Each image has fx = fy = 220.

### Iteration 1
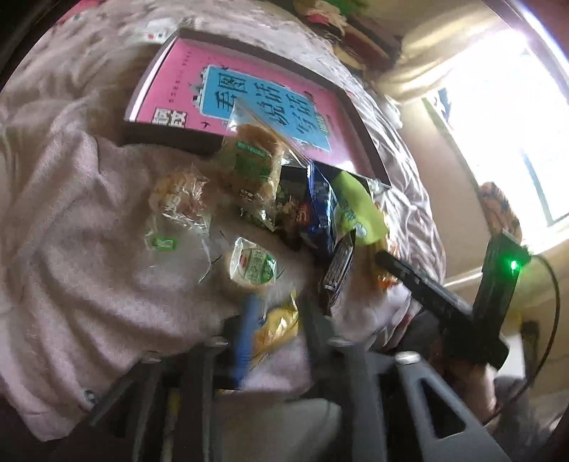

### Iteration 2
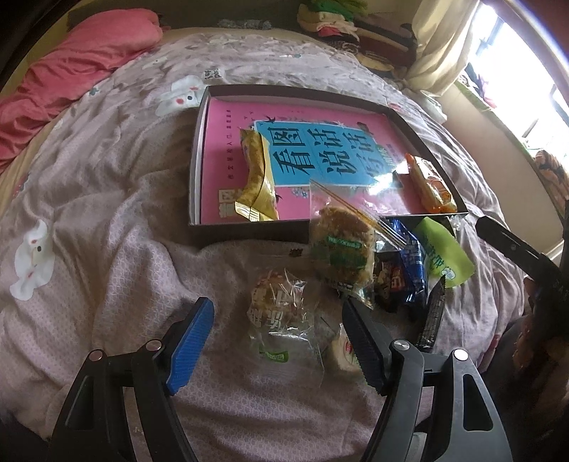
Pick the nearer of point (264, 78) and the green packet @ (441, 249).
green packet @ (441, 249)
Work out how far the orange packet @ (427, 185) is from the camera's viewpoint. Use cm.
20.8
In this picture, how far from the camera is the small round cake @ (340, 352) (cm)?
12.4
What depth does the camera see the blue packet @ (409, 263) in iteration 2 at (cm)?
14.7
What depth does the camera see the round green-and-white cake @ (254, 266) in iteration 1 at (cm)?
13.9
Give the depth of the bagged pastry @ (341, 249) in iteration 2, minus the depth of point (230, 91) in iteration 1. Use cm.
-8.7
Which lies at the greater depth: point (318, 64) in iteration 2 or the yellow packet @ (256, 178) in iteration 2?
point (318, 64) in iteration 2
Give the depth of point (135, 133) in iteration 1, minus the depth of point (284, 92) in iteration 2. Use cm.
-15.0
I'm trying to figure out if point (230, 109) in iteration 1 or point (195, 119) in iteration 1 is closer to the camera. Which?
point (195, 119) in iteration 1
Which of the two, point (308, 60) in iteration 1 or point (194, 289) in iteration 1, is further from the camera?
point (308, 60) in iteration 1
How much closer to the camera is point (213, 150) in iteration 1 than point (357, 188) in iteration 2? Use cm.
6.5
